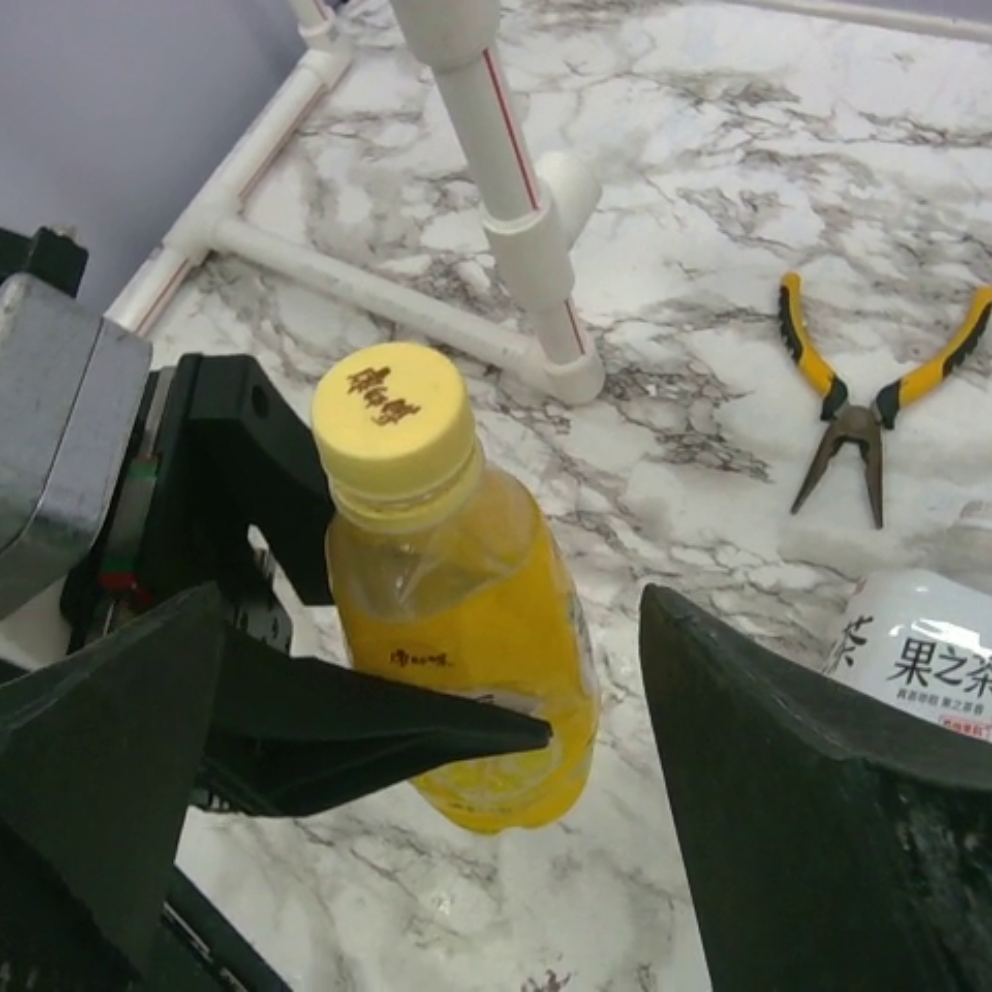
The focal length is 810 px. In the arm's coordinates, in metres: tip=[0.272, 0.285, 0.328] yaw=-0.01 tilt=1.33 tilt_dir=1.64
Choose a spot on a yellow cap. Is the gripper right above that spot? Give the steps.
Yellow cap: at (393, 418)
Where the gripper would land: (523, 686)
Error right in the picture ≈ 0.002 m
Error up in the picture ≈ 0.029 m
Picture right, in the arm's axes = (cos(yaw), sin(yaw)) = (cos(-0.01), sin(-0.01)) = (1.000, -0.010)
Picture up, in the arm's axes = (-sin(yaw), cos(yaw)) = (0.010, 1.000)
Move = error right × picture right + error up × picture up = 0.002 × (1.000, -0.010) + 0.029 × (0.010, 1.000) = (0.002, 0.029) m
Target = tip + move = (0.272, 0.285) + (0.002, 0.029) = (0.274, 0.314) m
Length of the move = √(0.002² + 0.029²) = 0.029 m
Lined up (within 0.02 m)? 0.029 ≥ 0.02, so no
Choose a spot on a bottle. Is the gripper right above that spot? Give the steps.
Bottle: at (453, 590)
Where the gripper would land: (523, 686)
Error right in the picture ≈ -0.003 m
Error up in the picture ≈ 0.012 m
Picture right, in the arm's axes = (cos(yaw), sin(yaw)) = (cos(-0.01), sin(-0.01)) = (1.000, -0.010)
Picture up, in the arm's axes = (-sin(yaw), cos(yaw)) = (0.010, 1.000)
Move = error right × picture right + error up × picture up = -0.003 × (1.000, -0.010) + 0.012 × (0.010, 1.000) = (-0.003, 0.012) m
Target = tip + move = (0.272, 0.285) + (-0.003, 0.012) = (0.269, 0.297) m
Length of the move = √((-0.003)² + 0.012²) = 0.012 m
Lined up (within 0.02 m)? 0.012 < 0.02, so yes
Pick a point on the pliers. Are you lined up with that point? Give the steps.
Pliers: at (852, 424)
Where the gripper would land: (523, 686)
Error right in the picture ≈ 0.131 m
Error up in the picture ≈ 0.178 m
Picture right, in the arm's axes = (cos(yaw), sin(yaw)) = (cos(-0.01), sin(-0.01)) = (1.000, -0.010)
Picture up, in the arm's axes = (-sin(yaw), cos(yaw)) = (0.010, 1.000)
Move = error right × picture right + error up × picture up = 0.131 × (1.000, -0.010) + 0.178 × (0.010, 1.000) = (0.133, 0.177) m
Target = tip + move = (0.272, 0.285) + (0.133, 0.177) = (0.405, 0.462) m
Length of the move = √(0.133² + 0.177²) = 0.221 m
Lined up (within 0.02 m)? 0.221 ≥ 0.02, so no
